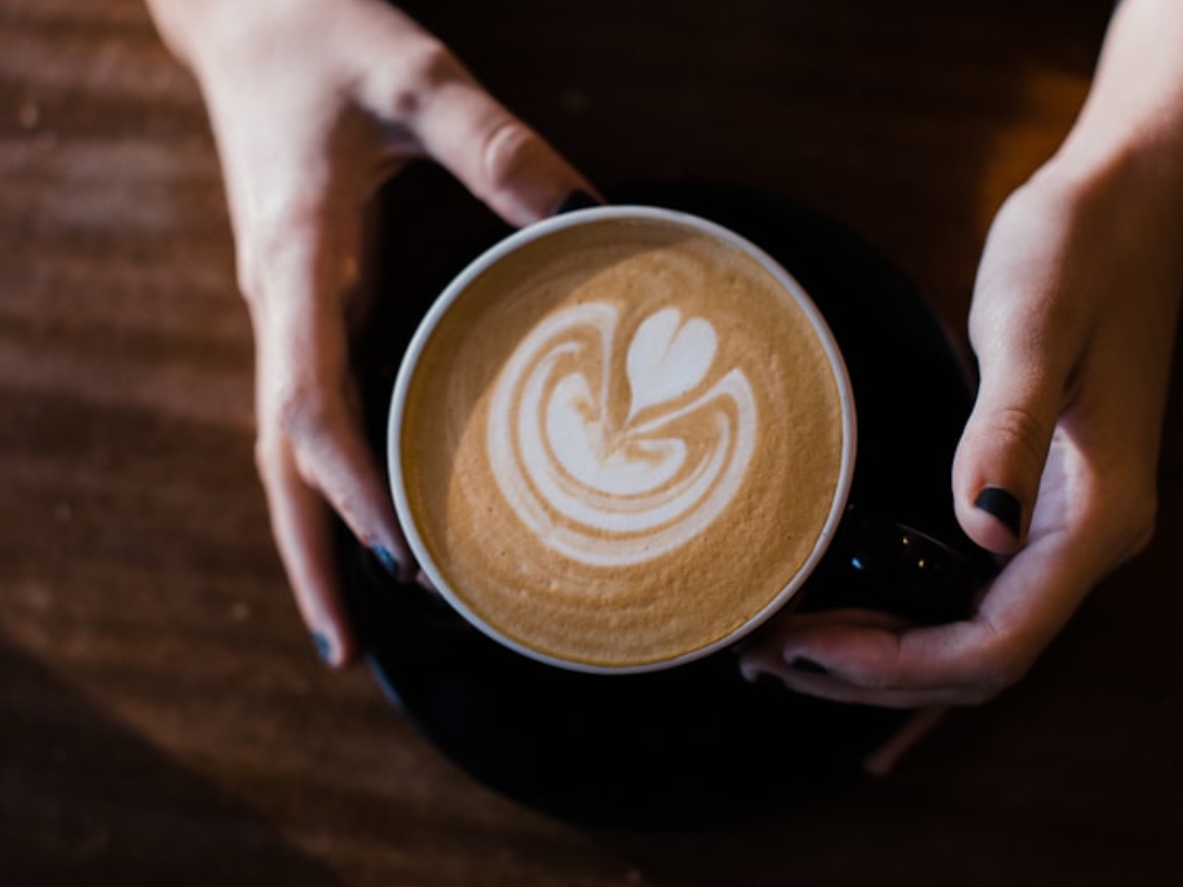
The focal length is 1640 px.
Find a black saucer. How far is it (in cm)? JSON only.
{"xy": [702, 700], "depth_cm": 38.4}
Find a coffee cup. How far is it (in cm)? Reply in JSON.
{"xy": [641, 449], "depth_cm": 33.8}
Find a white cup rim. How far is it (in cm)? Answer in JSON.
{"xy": [533, 237], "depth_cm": 34.4}
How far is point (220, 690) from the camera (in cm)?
39.8
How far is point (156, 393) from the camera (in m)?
0.412
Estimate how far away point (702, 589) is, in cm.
33.0
